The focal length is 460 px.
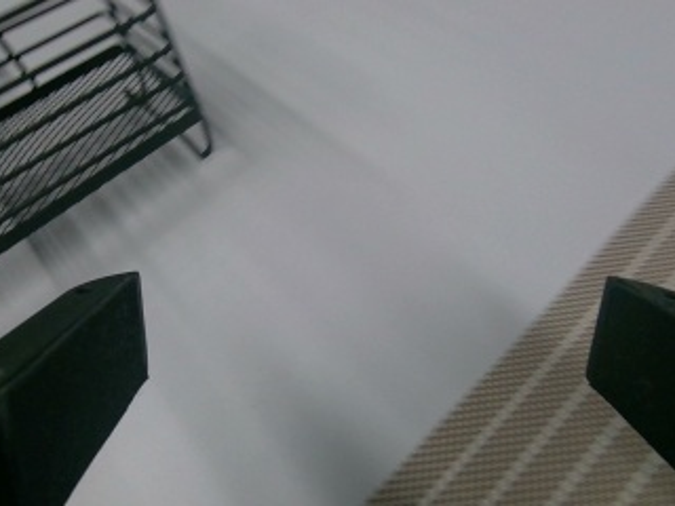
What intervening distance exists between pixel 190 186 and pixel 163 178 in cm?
1.7

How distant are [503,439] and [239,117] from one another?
0.192 metres

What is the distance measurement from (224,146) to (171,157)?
0.028 metres

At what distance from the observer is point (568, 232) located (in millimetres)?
185

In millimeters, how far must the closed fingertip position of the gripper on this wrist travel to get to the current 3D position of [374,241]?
81

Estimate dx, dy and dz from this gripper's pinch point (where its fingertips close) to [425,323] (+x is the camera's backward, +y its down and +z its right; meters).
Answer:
(-0.059, 0.020, 0.028)

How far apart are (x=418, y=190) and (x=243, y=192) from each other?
0.264 feet

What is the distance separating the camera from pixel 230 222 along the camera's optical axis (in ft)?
0.675

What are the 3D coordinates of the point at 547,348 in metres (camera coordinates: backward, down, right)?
(-0.162, 0.033, 0.073)

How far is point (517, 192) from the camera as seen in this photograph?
0.198m

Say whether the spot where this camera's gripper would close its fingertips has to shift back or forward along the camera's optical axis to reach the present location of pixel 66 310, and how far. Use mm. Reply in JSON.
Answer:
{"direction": "back", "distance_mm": 42}

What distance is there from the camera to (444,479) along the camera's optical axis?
144 mm

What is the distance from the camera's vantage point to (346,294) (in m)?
0.182

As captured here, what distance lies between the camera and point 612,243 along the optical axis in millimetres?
180

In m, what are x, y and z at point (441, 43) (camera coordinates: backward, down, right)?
(-0.254, -0.116, 0.057)

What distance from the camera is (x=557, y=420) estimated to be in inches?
5.89

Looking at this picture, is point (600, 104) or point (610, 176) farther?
point (600, 104)

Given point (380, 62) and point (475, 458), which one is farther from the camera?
point (380, 62)

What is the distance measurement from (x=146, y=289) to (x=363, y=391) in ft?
0.331

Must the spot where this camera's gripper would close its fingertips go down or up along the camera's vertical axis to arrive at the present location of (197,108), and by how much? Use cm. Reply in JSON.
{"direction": "up", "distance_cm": 7.2}

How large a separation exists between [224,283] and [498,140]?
0.458 feet

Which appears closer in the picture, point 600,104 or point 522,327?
point 522,327

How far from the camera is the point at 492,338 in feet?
0.545

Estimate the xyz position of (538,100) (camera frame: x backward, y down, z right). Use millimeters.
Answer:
(-224, -74, 97)

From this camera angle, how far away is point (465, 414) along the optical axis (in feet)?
0.504

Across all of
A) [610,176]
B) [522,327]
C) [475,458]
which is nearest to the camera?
[475,458]

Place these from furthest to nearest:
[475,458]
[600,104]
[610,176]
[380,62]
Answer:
[380,62] > [600,104] > [610,176] > [475,458]
